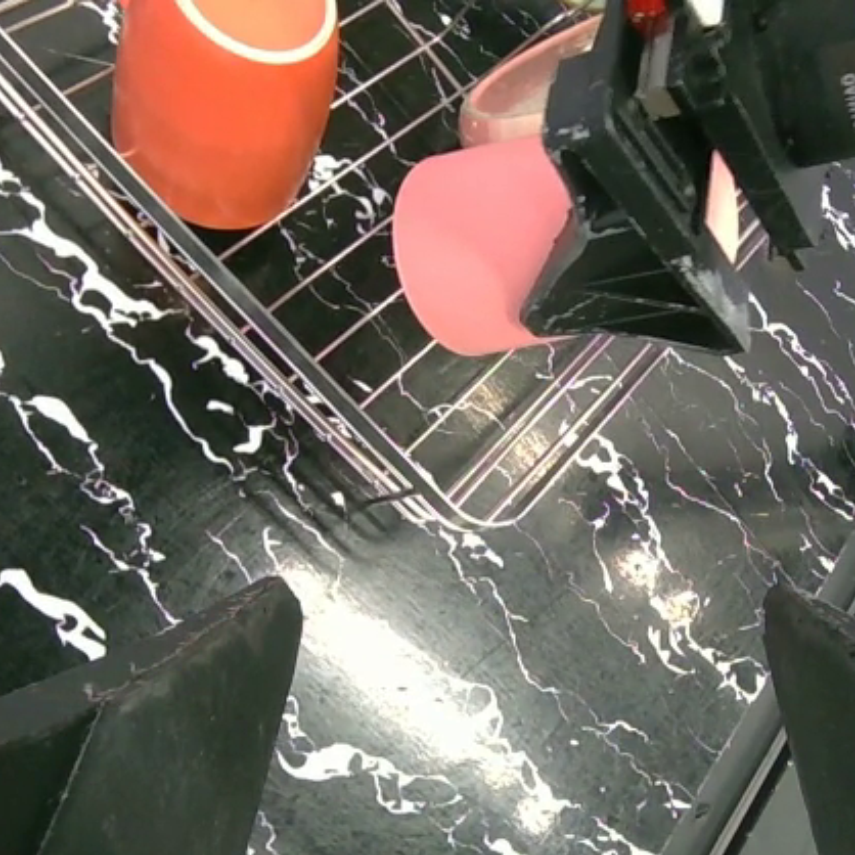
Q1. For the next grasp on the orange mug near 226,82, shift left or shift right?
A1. left

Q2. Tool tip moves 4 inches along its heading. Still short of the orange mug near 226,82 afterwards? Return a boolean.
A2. true

